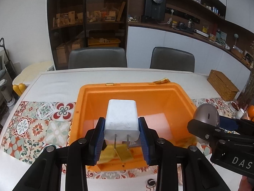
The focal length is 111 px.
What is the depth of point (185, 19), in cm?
116.7
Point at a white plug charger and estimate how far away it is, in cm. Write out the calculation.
Position in the image: (122, 114)
Endpoints: (105, 121), (138, 121)
Apparent span = 138 - 105 = 33 px
Actual span ~ 3.5 cm
Depth = focal length * actual span / apparent span = 111 * 3.5 / 33 = 11.8 cm
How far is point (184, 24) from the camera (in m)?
1.074
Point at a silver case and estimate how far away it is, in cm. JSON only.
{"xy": [206, 116], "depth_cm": 11.1}
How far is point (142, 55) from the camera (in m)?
1.088
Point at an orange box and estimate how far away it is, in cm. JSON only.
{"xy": [131, 85], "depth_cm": 29.8}
